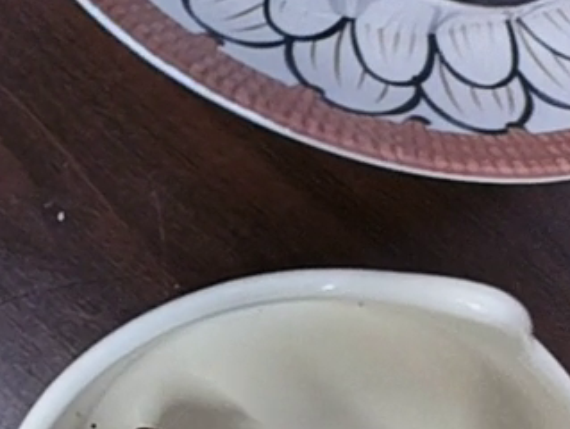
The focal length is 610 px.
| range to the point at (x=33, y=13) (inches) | 5.6 |
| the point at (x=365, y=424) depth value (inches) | 5.0 |
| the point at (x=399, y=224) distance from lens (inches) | 5.6 |
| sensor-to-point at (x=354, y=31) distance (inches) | 5.1 |
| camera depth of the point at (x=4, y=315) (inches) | 5.3 |
